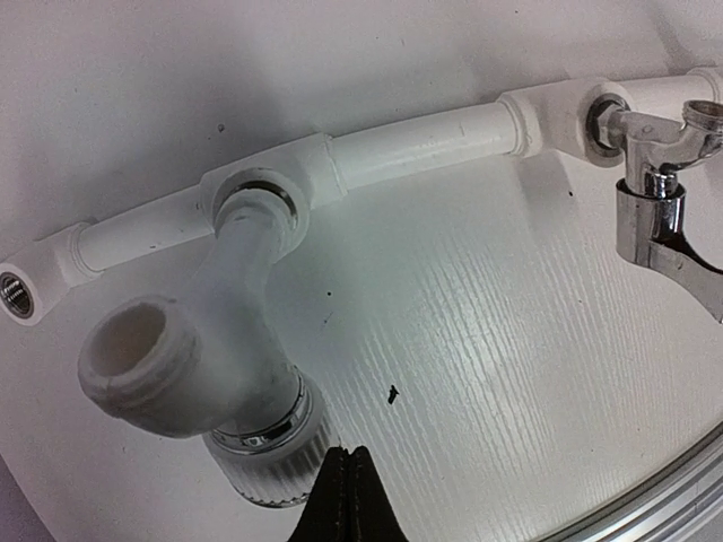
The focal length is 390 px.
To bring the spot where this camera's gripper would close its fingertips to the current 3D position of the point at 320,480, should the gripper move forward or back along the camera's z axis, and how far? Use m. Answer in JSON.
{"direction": "back", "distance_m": 0.019}

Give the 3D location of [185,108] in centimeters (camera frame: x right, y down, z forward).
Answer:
(-9.4, -8.8, 19.2)

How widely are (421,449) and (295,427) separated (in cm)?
13.7

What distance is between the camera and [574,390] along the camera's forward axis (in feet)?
0.631

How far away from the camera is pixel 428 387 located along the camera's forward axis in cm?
19.6

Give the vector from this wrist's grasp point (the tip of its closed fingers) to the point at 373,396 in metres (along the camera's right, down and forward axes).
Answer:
(0.011, 0.020, 0.105)

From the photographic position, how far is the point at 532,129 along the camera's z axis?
0.155 m

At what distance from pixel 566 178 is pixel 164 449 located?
0.292 meters

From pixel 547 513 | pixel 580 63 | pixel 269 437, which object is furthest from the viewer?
pixel 547 513

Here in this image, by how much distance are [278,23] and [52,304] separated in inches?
7.84

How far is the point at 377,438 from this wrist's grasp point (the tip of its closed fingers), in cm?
11.7

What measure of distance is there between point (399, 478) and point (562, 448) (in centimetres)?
10.3

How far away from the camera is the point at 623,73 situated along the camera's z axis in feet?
0.580

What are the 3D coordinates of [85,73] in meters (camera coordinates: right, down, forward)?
(-0.179, -0.127, 0.193)

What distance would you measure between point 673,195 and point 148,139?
0.257 m

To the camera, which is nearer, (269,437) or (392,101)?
(269,437)

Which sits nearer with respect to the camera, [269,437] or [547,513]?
[269,437]

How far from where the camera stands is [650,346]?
188 mm

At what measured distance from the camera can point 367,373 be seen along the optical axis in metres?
0.197

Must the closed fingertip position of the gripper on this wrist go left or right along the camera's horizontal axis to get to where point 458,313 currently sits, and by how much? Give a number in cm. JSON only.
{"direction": "right", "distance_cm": 5.5}

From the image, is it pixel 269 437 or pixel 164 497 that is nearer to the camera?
pixel 269 437

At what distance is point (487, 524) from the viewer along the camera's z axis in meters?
0.202

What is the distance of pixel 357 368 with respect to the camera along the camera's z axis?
0.198 metres

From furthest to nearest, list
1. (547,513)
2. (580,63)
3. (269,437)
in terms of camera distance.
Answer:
(547,513) > (580,63) > (269,437)

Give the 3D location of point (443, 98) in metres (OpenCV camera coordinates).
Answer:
(0.048, -0.086, 0.185)

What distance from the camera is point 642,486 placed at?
195 mm

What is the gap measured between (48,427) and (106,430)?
0.069 m
